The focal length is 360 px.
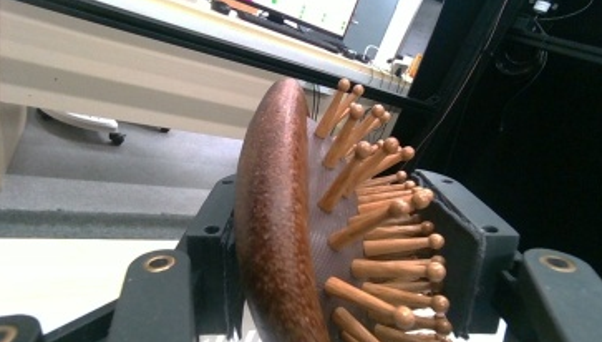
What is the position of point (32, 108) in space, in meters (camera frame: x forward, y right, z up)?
(1.623, -1.238, 0.287)

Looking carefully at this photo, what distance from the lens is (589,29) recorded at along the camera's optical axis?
1.123m

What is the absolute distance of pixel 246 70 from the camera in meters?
1.261

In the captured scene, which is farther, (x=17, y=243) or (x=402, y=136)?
(x=402, y=136)

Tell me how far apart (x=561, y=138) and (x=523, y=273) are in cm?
138.1

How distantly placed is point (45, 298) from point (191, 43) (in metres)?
0.712

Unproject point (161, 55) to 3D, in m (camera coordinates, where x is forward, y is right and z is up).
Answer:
(1.126, -0.439, 0.363)

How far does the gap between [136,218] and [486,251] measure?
1363 mm

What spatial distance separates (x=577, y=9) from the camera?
1.152m

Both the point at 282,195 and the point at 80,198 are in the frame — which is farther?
the point at 80,198

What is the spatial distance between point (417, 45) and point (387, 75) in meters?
3.844

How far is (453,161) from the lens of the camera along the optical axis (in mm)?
1389

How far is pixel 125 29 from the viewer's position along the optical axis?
77.5 cm

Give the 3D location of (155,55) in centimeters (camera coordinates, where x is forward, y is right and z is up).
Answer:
(111.9, -45.7, 36.1)

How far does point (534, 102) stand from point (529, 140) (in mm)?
132

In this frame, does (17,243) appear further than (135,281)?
Yes

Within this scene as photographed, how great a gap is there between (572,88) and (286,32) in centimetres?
100.7

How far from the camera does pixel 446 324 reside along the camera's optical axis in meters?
0.079

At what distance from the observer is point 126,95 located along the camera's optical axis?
1157mm

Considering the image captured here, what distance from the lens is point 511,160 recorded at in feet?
4.315

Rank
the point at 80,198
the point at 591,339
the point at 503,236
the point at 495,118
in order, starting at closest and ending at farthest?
the point at 591,339, the point at 503,236, the point at 80,198, the point at 495,118

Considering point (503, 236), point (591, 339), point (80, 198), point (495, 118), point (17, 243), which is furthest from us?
point (495, 118)

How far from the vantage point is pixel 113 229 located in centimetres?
118.7
